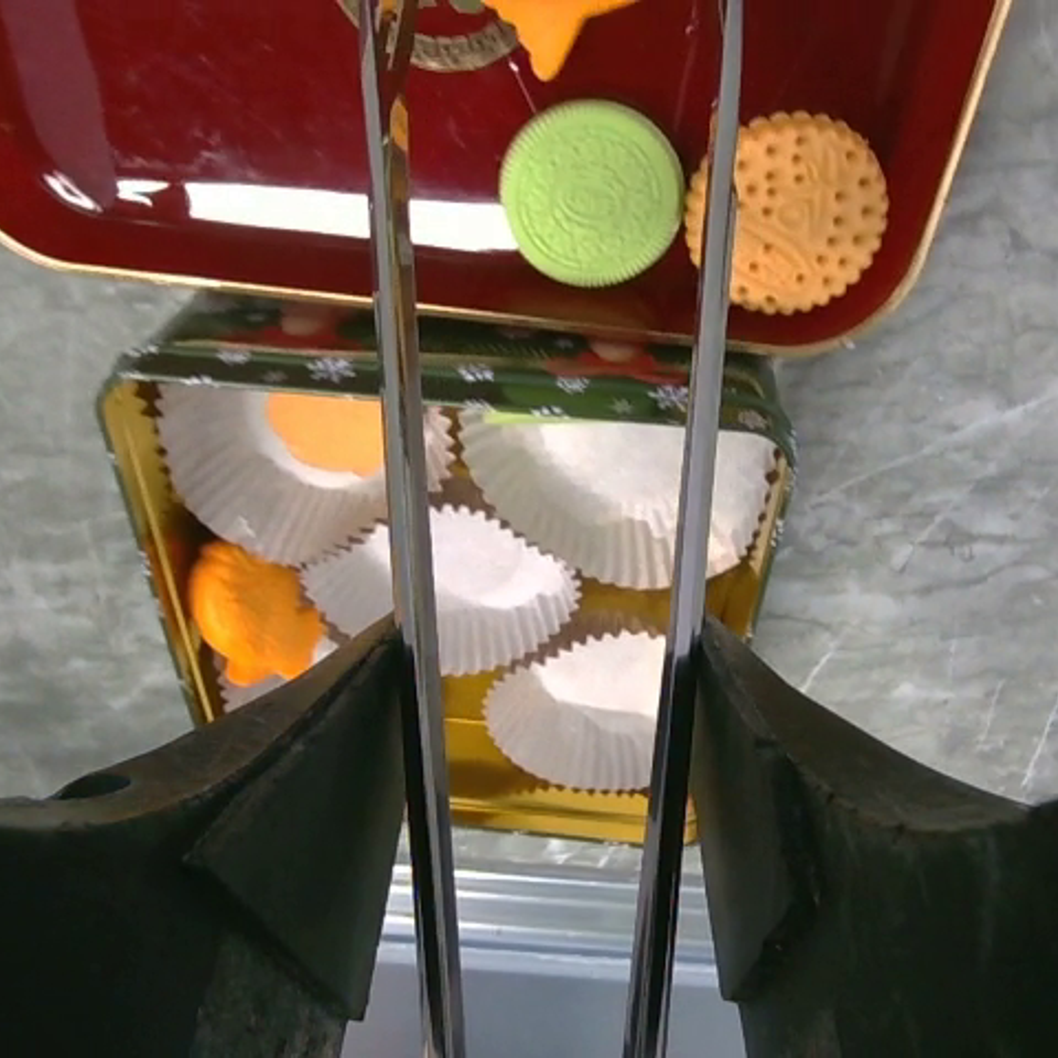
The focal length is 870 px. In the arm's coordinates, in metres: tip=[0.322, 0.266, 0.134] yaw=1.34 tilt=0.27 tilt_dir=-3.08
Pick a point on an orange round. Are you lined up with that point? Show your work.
Orange round: pixel (785, 210)
Going straight down, the gripper lands at: (599, 346)
Offset right in the image ≈ 0.045 m
Offset up in the image ≈ 0.043 m
Image right, in the arm's axes = (cos(yaw), sin(yaw)) = (cos(1.34), sin(1.34)) = (0.229, 0.973)
Image up, in the arm's axes = (-sin(yaw), cos(yaw)) = (-0.973, 0.229)
Move = offset right · image right + offset up · image up = 0.045 · (0.229, 0.973) + 0.043 · (-0.973, 0.229) = (-0.032, 0.054) m
Target = tip + move = (0.322, 0.266) + (-0.032, 0.054) = (0.290, 0.320) m
Distance to move = √((-0.032)² + 0.054²) = 0.063 m
Lined up (within 0.02 m)? 0.063 ≥ 0.02, so no
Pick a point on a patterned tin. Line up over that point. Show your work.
Patterned tin: pixel (521, 380)
Going straight down, the gripper lands at: (599, 346)
Offset right in the image ≈ -0.015 m
Offset up in the image ≈ 0.011 m, after correcting for the viewing angle (in raw pixels, the point is below the landing spot)
Image right, in the arm's axes = (cos(yaw), sin(yaw)) = (cos(1.34), sin(1.34)) = (0.229, 0.973)
Image up, in the arm's axes = (-sin(yaw), cos(yaw)) = (-0.973, 0.229)
Move = offset right · image right + offset up · image up = -0.015 · (0.229, 0.973) + 0.011 · (-0.973, 0.229) = (-0.014, -0.012) m
Target = tip + move = (0.322, 0.266) + (-0.014, -0.012) = (0.308, 0.254) m
Distance to move = √((-0.014)² + (-0.012)²) = 0.018 m
Lined up already (within 0.02 m)? 0.018 < 0.02, so yes
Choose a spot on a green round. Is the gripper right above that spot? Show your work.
Green round: pixel (591, 190)
Going straight down, the gripper lands at: (599, 346)
Offset right in the image ≈ -0.002 m
Offset up in the image ≈ 0.046 m
Image right, in the arm's axes = (cos(yaw), sin(yaw)) = (cos(1.34), sin(1.34)) = (0.229, 0.973)
Image up, in the arm's axes = (-sin(yaw), cos(yaw)) = (-0.973, 0.229)
Move = offset right · image right + offset up · image up = -0.002 · (0.229, 0.973) + 0.046 · (-0.973, 0.229) = (-0.045, 0.009) m
Target = tip + move = (0.322, 0.266) + (-0.045, 0.009) = (0.277, 0.275) m
Distance to move = √((-0.045)² + 0.009²) = 0.046 m
Lined up (within 0.02 m)? 0.046 ≥ 0.02, so no
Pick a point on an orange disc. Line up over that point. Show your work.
Orange disc: pixel (329, 433)
Going straight down, the gripper lands at: (599, 346)
Offset right in the image ≈ -0.075 m
Offset up in the image ≈ -0.019 m
Image right, in the arm's axes = (cos(yaw), sin(yaw)) = (cos(1.34), sin(1.34)) = (0.229, 0.973)
Image up, in the arm's axes = (-sin(yaw), cos(yaw)) = (-0.973, 0.229)
Move = offset right · image right + offset up · image up = -0.075 · (0.229, 0.973) + (-0.019) · (-0.973, 0.229) = (0.001, -0.077) m
Target = tip + move = (0.322, 0.266) + (0.001, -0.077) = (0.323, 0.189) m
Distance to move = √(0.001² + (-0.077)²) = 0.077 m
Lined up already (within 0.02 m)? 0.077 ≥ 0.02, so no
